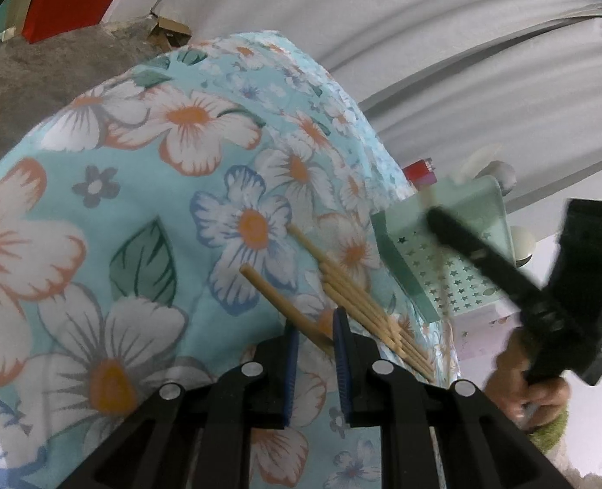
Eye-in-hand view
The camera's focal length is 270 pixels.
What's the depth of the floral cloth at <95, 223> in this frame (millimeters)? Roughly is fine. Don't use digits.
Sixty-three millimetres.
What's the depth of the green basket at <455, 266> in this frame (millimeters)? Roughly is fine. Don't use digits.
Two hundred forty-five millimetres.
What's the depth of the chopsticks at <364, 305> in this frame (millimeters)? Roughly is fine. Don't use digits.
One hundred seventy-three millimetres.
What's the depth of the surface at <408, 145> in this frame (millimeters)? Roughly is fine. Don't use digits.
One thousand two hundred eight millimetres.
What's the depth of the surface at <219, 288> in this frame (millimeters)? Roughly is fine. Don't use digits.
Ninety-two millimetres.
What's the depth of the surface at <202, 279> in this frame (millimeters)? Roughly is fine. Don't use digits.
Eighty-eight millimetres.
